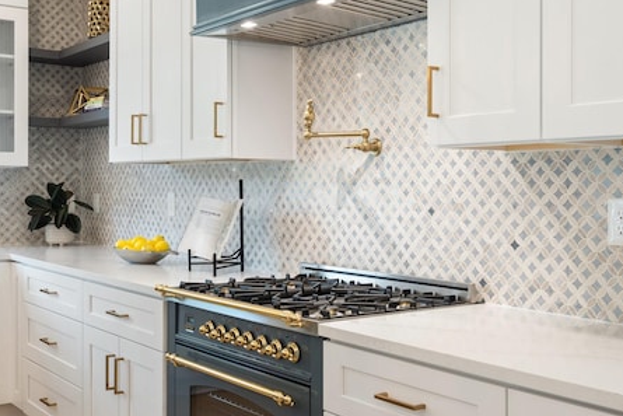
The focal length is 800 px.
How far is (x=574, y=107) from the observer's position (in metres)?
1.80

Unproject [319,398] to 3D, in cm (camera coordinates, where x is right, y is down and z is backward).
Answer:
(2, 49, -209)

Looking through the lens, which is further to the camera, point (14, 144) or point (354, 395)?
point (14, 144)

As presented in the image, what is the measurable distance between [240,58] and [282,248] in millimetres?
807

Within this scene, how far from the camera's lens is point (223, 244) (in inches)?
127

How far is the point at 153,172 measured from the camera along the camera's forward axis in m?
4.25

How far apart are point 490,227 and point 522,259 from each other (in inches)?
5.9

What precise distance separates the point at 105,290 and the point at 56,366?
724mm

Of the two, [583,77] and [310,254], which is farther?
[310,254]

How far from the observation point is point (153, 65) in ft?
11.4

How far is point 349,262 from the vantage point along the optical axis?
9.69 ft

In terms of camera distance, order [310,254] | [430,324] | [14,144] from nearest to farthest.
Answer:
[430,324]
[310,254]
[14,144]

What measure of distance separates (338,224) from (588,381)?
63.0 inches

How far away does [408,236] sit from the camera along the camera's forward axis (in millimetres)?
2694

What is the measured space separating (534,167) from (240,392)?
43.0 inches

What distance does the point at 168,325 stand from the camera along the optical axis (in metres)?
2.78

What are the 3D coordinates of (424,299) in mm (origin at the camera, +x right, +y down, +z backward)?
(348, 279, -2463)

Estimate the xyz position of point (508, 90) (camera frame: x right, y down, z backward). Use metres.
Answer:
(0.48, -0.29, -1.95)

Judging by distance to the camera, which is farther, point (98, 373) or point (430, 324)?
point (98, 373)

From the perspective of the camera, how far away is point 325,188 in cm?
306

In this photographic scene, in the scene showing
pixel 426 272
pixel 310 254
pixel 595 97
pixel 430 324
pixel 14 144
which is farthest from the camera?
pixel 14 144

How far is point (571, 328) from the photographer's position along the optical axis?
2.02 m

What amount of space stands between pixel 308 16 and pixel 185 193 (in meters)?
1.60
